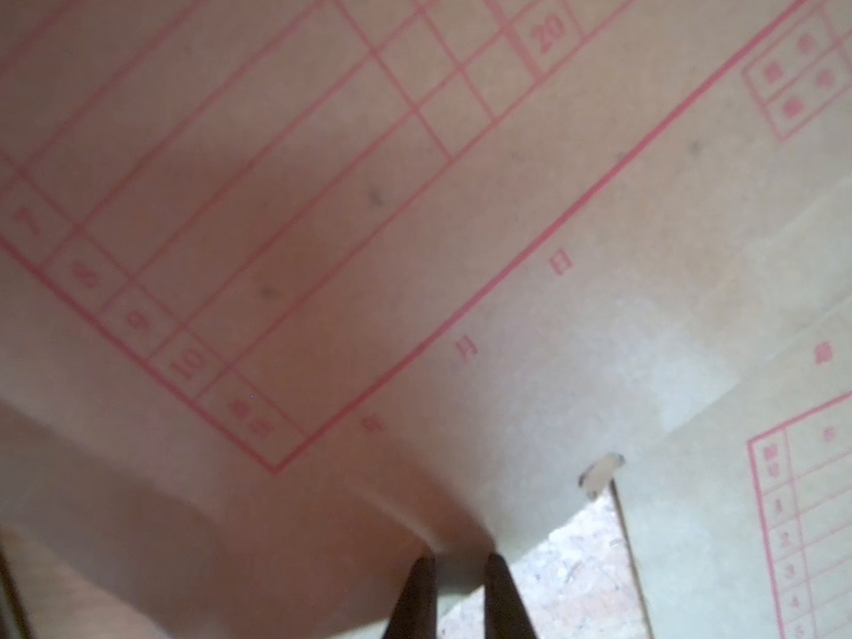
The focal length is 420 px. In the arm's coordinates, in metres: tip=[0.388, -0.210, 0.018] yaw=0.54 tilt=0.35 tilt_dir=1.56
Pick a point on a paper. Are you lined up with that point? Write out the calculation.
Paper: pixel (831, 516)
Going straight down, the gripper lands at: (454, 574)
Offset right in the picture: about 0.099 m
Offset up in the picture: about 0.005 m
Picture right, in the arm's axes = (cos(yaw), sin(yaw)) = (cos(0.54), sin(0.54)) = (0.858, 0.514)
Picture up, in the arm's axes = (-sin(yaw), cos(yaw)) = (-0.514, 0.858)
Move = offset right * picture right + offset up * picture up = 0.099 * (0.858, 0.514) + 0.005 * (-0.514, 0.858) = (0.082, 0.055) m
Goal = tip + move = (0.388, -0.210) + (0.082, 0.055) = (0.470, -0.155) m
Length of the move = sqrt(0.082^2 + 0.055^2) = 0.099 m
Lined up (within 0.02 m)? 0.099 >= 0.02, so no
